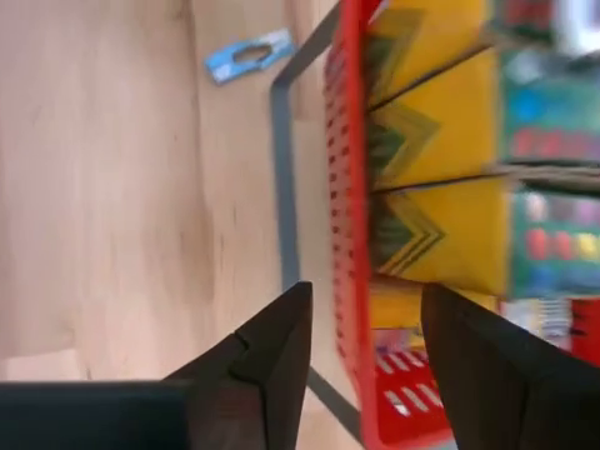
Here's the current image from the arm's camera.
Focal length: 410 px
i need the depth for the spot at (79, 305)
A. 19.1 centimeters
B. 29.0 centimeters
B
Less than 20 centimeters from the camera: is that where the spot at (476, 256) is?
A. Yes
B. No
A
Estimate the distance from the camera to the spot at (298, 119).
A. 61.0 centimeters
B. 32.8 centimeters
B
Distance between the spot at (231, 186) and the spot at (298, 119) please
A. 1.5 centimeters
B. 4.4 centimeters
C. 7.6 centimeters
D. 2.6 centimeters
C
